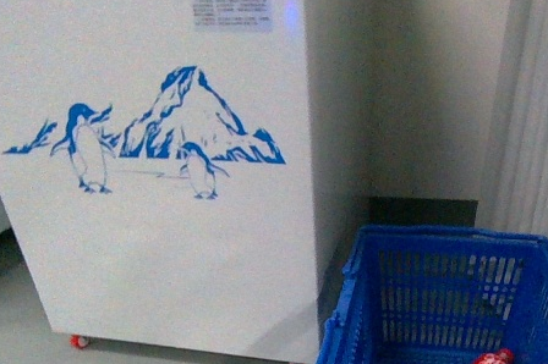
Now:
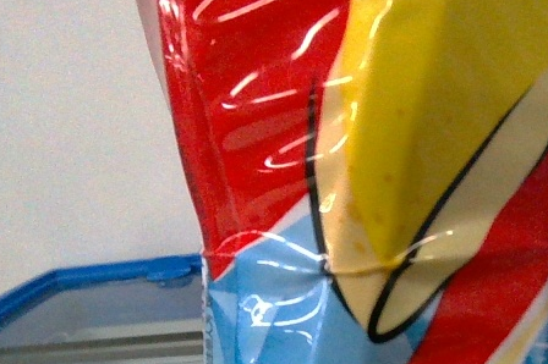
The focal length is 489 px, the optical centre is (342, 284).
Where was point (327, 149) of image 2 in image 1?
out of view
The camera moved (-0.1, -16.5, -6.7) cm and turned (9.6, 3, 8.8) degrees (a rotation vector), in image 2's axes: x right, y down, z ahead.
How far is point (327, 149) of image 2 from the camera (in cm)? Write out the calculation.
In image 1: out of view, so can't triangulate
Depth ≈ 6.1 cm
